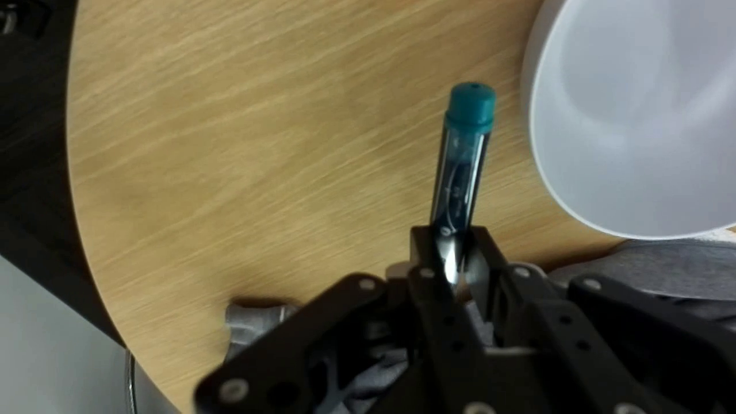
> please estimate depth for the spot at pixel (156, 356)
From the viewpoint of this photo, the spot at pixel (156, 356) is 36 cm away.
> Length of the straight line joining the spot at pixel (156, 356) and the spot at pixel (20, 374)?
From the spot at pixel (156, 356) to the spot at pixel (20, 374) it is 88 cm.
> Give me the direct distance from the spot at pixel (306, 379) to the spot at pixel (253, 108).
The spot at pixel (306, 379) and the spot at pixel (253, 108) are 19 cm apart.
> From the camera, how far is the spot at pixel (16, 244)?
The camera sees the spot at pixel (16, 244) at a depth of 104 cm.
> Estimate the distance from the camera to the spot at pixel (306, 379).
The range from the camera to the spot at pixel (306, 379) is 9 cm.
